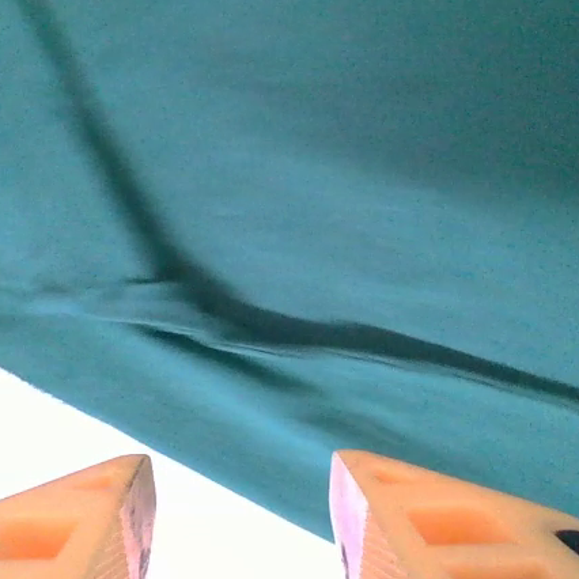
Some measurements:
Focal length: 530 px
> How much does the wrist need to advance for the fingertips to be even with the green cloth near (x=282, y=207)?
12.3 cm forward.
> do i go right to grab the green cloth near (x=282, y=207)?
yes
